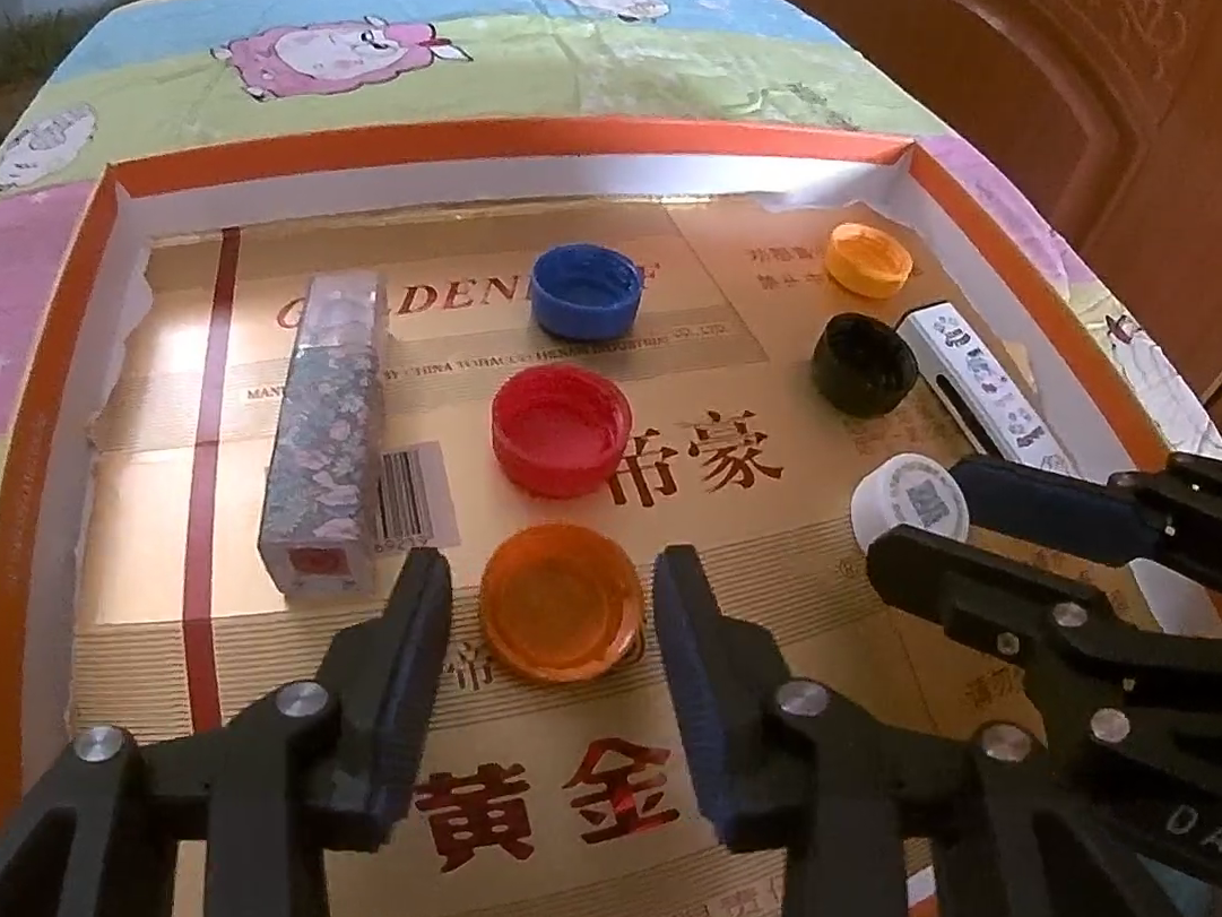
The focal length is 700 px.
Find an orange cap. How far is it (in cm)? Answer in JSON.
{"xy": [561, 594], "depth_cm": 12.7}
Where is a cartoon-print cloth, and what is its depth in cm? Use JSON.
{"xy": [127, 98], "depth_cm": 27.1}
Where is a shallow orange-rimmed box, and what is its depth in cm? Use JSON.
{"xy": [360, 170], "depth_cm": 20.2}
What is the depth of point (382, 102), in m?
0.28
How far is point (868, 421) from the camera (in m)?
0.18
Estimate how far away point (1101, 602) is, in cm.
9.5
